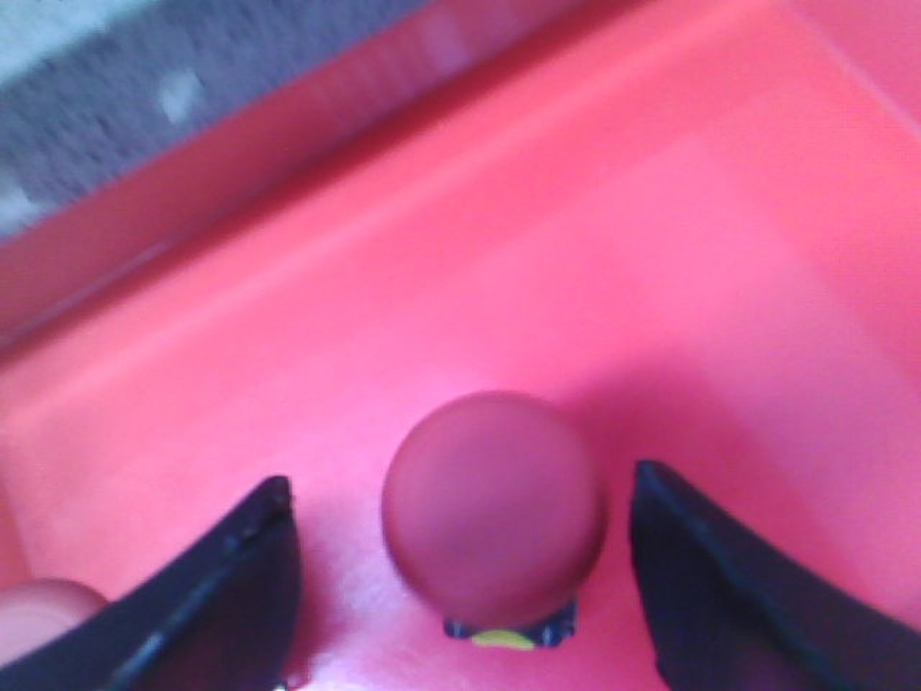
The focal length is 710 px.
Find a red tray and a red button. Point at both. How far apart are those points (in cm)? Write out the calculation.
Red tray: at (605, 245), depth ≈ 21.5 cm
Red button: at (494, 506), depth ≈ 12.0 cm
Gap in the image plane ≈ 6.8 cm
Depth gap = 21.5 - 12.0 = 9.5 cm
Total distance = √(gap in the image plane² + depth gap²) = √(6.8² + 9.5²) = 11.7 cm
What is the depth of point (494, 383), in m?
0.206
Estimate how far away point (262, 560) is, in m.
0.095
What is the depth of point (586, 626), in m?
0.181
